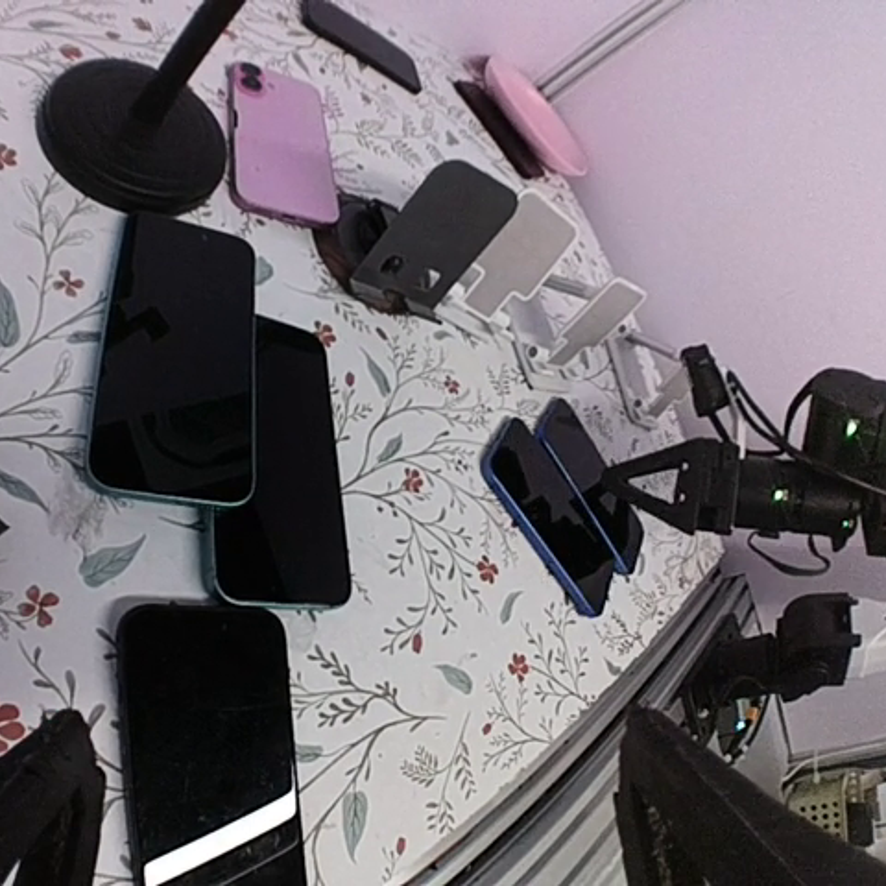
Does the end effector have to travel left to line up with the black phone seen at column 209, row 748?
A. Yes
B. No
A

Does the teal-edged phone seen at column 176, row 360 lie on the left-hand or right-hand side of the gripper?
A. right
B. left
B

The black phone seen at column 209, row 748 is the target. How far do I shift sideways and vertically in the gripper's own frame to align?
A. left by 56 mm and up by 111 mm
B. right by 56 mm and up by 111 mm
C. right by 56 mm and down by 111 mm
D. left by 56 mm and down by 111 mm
D

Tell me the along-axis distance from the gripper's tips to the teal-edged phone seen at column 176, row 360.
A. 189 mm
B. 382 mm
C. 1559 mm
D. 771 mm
A

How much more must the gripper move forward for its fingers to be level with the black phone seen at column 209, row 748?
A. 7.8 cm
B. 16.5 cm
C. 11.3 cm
A

